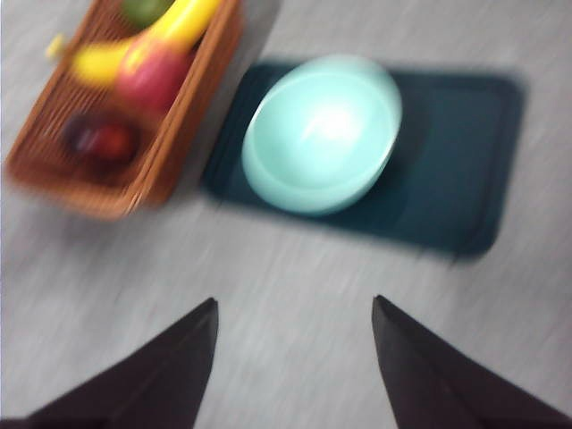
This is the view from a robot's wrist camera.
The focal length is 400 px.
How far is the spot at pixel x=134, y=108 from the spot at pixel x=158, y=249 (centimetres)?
Approximately 17.5 cm.
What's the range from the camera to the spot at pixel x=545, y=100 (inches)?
It's about 12.9 in away.
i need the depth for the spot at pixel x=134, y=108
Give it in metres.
That's 0.460 m.
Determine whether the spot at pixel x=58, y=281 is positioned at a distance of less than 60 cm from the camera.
Yes.
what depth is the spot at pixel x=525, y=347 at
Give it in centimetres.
About 27.3 cm from the camera.
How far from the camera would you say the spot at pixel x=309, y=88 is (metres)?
0.359 m.
